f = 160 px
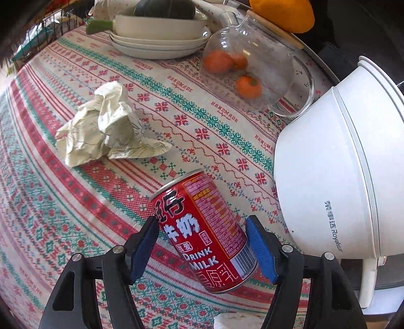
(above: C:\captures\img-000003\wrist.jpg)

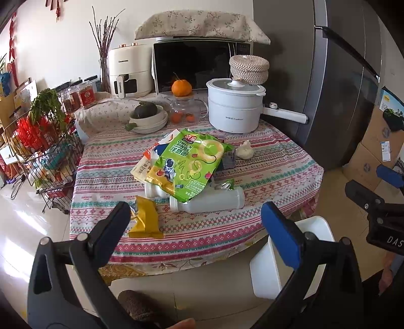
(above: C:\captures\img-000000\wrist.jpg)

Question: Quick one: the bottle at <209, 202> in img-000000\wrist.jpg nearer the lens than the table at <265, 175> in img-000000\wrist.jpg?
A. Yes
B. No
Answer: A

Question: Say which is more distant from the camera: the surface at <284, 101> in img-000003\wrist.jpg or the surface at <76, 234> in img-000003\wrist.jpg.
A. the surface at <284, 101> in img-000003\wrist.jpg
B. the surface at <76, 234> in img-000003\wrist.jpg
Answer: A

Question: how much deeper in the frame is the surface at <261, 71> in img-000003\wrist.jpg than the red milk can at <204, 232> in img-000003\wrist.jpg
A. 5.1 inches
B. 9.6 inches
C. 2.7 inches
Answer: C

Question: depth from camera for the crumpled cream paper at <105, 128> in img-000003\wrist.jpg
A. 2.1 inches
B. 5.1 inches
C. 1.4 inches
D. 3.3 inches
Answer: D

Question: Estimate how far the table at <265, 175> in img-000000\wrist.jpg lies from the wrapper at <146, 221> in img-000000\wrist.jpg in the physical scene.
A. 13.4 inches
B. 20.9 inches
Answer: A

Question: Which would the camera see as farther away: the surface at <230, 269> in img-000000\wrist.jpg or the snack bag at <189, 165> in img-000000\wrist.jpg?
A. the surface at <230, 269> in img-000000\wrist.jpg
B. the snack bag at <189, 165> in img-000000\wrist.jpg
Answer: A

